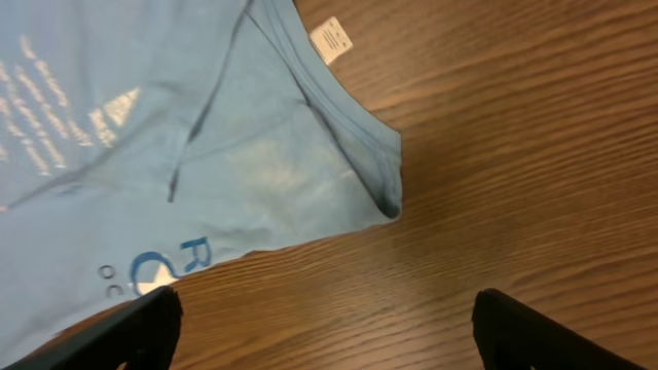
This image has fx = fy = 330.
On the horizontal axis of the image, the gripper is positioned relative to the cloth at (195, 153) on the right.
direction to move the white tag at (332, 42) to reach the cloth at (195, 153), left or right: left
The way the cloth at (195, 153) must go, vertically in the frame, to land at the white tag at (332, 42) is up.
